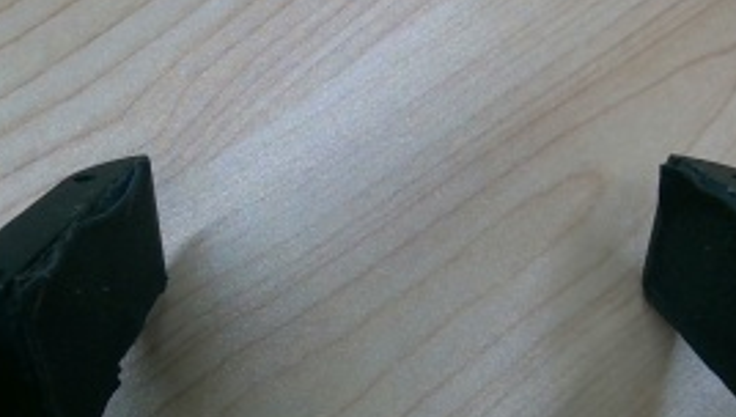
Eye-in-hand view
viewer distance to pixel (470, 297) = 10.1 cm
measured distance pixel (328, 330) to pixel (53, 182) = 5.7 cm
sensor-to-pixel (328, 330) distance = 9.9 cm
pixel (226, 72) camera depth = 11.8 cm
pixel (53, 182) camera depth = 10.8 cm
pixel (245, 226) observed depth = 10.5 cm
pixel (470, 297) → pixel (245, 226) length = 4.1 cm
